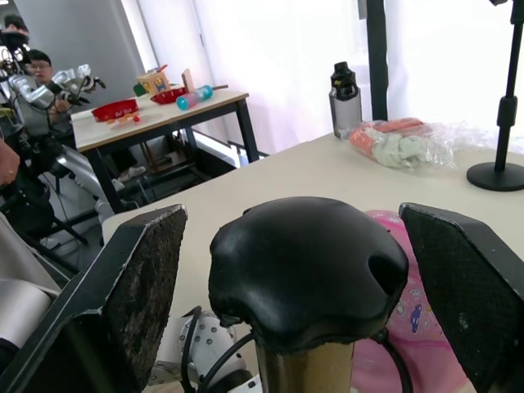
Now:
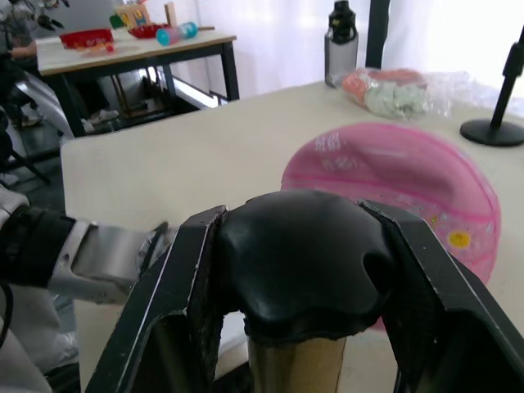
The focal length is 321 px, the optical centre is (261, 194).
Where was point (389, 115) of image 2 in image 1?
[397, 166]
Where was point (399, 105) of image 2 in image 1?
[405, 156]
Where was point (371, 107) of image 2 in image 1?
[379, 160]
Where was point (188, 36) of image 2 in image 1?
[205, 98]
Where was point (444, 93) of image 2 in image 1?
[445, 143]
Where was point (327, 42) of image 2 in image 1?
[331, 99]
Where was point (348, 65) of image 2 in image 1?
[354, 119]
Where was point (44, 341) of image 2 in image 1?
out of view
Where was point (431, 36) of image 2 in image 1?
[430, 82]
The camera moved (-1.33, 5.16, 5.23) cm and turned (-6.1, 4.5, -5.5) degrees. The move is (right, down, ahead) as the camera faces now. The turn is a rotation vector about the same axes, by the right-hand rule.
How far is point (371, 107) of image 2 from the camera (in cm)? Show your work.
Same point in image 1: (379, 160)
Lens distortion: small
With the camera's turn undone = (379, 160) rotated by (6.1, -4.5, 5.5) degrees = (357, 137)
Shift in y = 137 − 107 = 30 px
Pixels from centre = 137 − 194 = -57 px
Depth = (focal length × move down − pixels from centre × move ahead) / shift = (321 × 5.16 − (-57) × 5.23) / 30 = (1656.36 − (-298.11)) / 30 = 1954.47 / 30 = 65.1 cm
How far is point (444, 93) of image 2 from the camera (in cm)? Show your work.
Same point in image 1: (445, 143)
Lens distortion: small
With the camera's turn undone = (445, 143) rotated by (6.1, -4.5, 5.5) degrees = (422, 127)
Shift in y = 127 − 93 = 34 px
Pixels from centre = 127 − 194 = -67 px
Depth = (focal length × move down − pixels from centre × move ahead) / shift = (321 × 5.16 − (-67) × 5.23) / 34 = (1656.36 − (-350.41)) / 34 = 2006.77 / 34 = 59.0 cm
